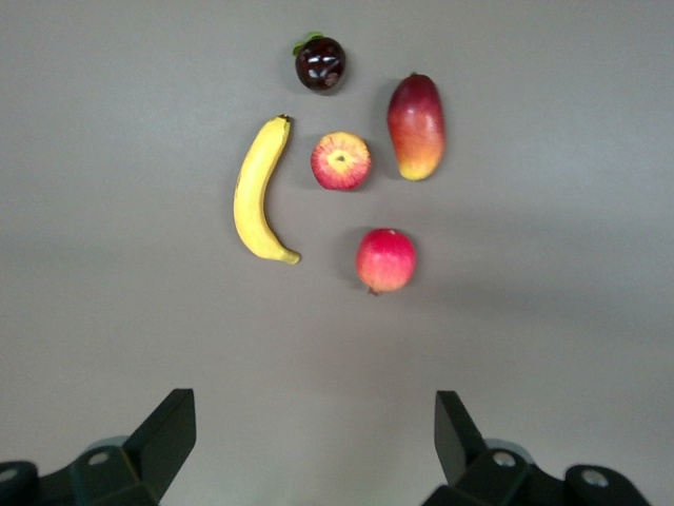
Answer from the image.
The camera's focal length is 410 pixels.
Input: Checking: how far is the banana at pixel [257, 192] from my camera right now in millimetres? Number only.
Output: 520
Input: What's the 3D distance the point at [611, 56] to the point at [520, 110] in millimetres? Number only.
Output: 122
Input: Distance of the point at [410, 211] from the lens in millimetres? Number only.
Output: 551
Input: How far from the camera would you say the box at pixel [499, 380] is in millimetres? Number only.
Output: Box not found
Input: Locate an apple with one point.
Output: [341, 159]
